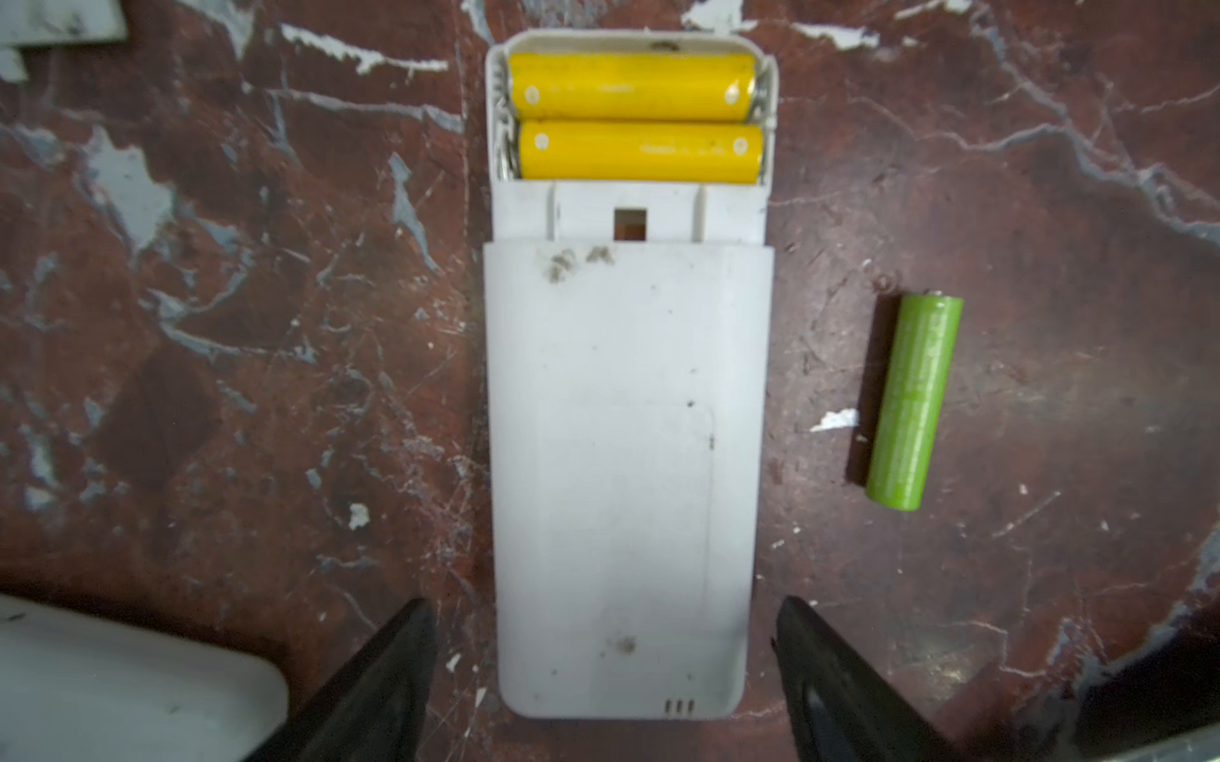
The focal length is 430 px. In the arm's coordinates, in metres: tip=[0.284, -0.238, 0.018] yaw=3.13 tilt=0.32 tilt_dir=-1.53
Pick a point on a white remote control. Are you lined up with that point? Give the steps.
White remote control: pixel (628, 462)
Where the gripper would land: (604, 627)
Offset right in the image ≈ 0.005 m
Offset up in the image ≈ 0.038 m
Image right, in the arm's axes = (cos(yaw), sin(yaw)) = (cos(3.13), sin(3.13)) = (-1.000, 0.012)
Image up, in the arm's axes = (-sin(yaw), cos(yaw)) = (-0.012, -1.000)
Move = offset right × image right + offset up × image up = 0.005 × (-1.000, 0.012) + 0.038 × (-0.012, -1.000) = (-0.005, -0.038) m
Goal = tip + move = (0.284, -0.238) + (-0.005, -0.038) = (0.279, -0.276) m
Distance to move = √((-0.005)² + (-0.038)²) = 0.038 m
Lined up (within 0.02 m)? 0.038 ≥ 0.02, so no
